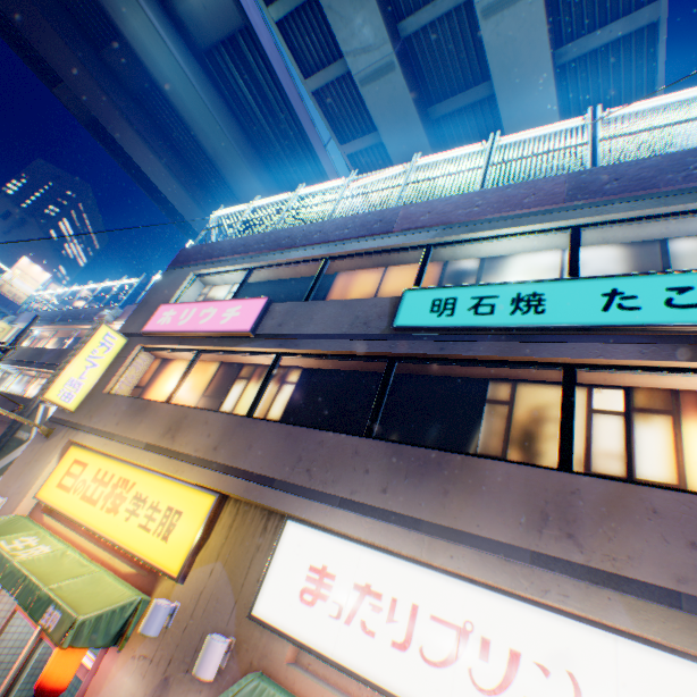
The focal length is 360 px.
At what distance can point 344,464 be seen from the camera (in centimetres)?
556

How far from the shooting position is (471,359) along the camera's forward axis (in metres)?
5.84

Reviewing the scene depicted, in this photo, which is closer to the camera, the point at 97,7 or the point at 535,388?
the point at 535,388

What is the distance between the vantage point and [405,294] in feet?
23.3

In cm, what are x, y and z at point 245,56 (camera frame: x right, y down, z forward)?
(-562, -1601, 2025)

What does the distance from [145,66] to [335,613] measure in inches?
1080

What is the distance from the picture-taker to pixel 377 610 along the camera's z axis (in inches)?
171

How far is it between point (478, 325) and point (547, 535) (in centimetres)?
314

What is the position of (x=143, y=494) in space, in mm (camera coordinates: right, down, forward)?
(-4067, 2905, 7207)

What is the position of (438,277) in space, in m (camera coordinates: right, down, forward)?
(1.99, -1.55, 8.01)

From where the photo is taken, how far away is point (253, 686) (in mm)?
4265

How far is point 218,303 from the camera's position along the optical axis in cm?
992

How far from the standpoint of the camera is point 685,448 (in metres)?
4.40

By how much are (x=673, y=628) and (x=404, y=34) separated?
20200mm

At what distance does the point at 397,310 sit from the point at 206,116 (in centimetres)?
2215

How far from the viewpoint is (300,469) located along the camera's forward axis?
230 inches

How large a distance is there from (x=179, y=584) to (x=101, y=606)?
3.53 ft

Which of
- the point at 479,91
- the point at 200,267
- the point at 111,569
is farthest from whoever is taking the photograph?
the point at 479,91

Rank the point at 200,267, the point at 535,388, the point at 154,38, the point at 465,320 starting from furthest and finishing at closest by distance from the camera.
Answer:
the point at 154,38
the point at 200,267
the point at 465,320
the point at 535,388

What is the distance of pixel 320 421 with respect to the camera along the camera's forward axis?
7088 mm

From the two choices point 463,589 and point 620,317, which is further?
point 620,317

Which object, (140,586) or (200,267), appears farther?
(200,267)

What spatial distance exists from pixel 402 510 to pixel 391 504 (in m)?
0.18
